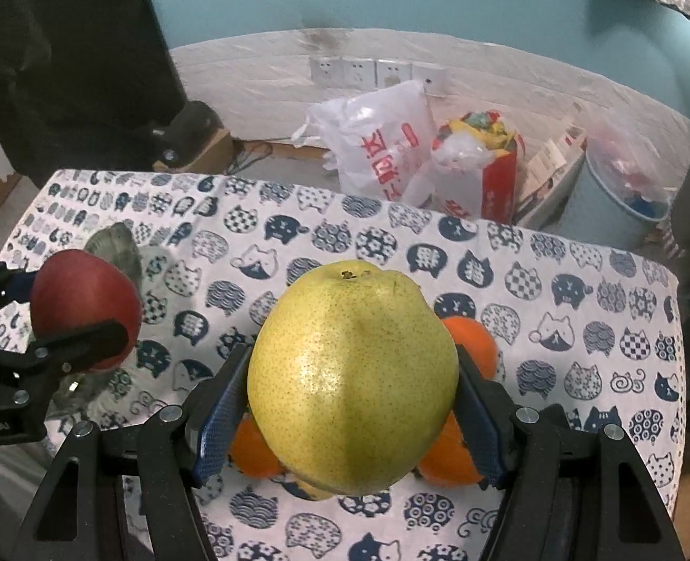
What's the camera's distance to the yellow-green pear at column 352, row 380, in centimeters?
About 7.8cm
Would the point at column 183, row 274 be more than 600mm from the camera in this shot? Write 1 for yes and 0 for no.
0
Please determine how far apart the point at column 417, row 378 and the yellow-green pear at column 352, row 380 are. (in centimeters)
About 1.7cm
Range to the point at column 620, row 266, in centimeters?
About 25.5cm
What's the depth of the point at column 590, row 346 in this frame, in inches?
About 9.6in
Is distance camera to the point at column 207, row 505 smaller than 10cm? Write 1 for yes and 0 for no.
0
